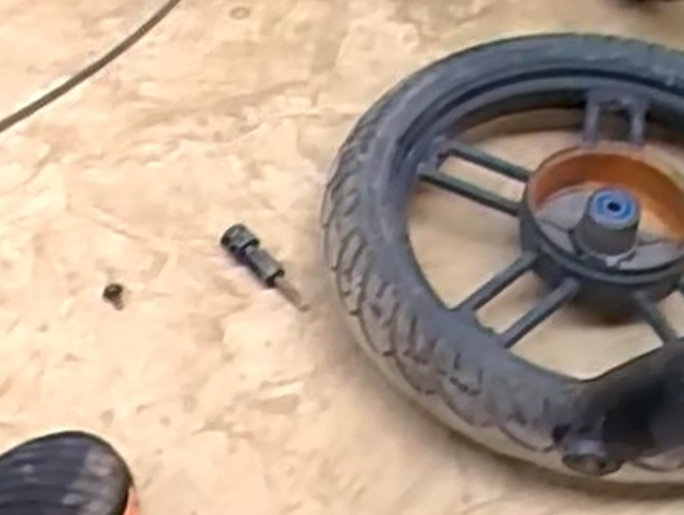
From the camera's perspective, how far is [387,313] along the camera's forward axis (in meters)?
0.69

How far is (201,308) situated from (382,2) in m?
0.38

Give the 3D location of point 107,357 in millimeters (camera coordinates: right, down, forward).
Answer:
(-154, 66, 760)

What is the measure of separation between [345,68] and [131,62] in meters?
0.18

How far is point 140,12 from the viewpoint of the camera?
1.00 metres

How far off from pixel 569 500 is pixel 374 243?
0.20 m

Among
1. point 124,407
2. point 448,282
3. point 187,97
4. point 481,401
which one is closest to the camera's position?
point 481,401

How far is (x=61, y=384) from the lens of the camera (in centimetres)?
74.7

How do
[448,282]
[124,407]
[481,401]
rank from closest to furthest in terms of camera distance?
1. [481,401]
2. [124,407]
3. [448,282]

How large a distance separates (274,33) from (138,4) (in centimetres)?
12.6

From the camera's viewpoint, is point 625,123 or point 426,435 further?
point 625,123

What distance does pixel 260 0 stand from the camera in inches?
40.10

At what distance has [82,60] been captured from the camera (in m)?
0.97

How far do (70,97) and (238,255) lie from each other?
231mm

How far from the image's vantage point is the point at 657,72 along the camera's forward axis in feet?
2.81

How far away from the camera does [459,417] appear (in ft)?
2.20

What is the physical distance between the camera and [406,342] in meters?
0.69

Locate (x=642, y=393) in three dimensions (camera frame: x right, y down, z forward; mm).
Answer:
(100, 45, 372)

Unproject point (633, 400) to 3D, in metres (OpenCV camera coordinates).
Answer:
(0.098, 0.048, 0.376)

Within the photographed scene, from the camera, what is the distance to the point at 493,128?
0.89 metres

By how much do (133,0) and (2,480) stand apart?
0.51 meters

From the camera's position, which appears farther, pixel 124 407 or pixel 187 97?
pixel 187 97

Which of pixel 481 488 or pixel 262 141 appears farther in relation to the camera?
pixel 262 141
